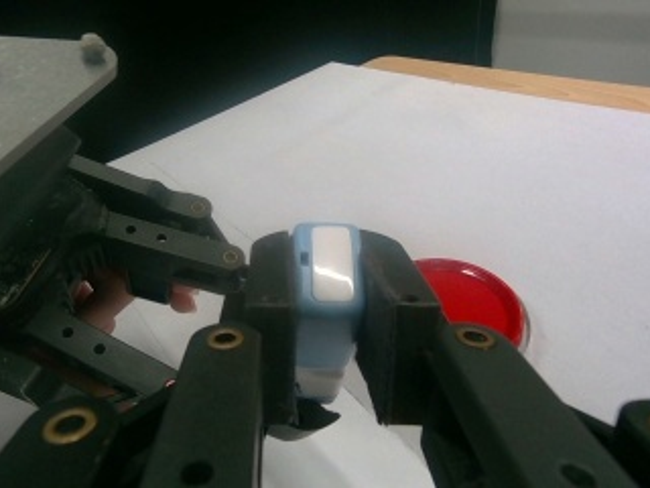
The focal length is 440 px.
depth order the point at <200, 90> vs the point at <309, 277> - farther	point at <200, 90>
depth difference (the point at <51, 190> farther than the point at <356, 322>) (millimeters)	32
depth of the point at <334, 228> (millimeters)	96
viewer distance to the point at <445, 151> (millimeters)	372
the point at <51, 190> to the point at <309, 277> dist (millimeters)	85
depth of the point at <458, 181> (millimeters)	334
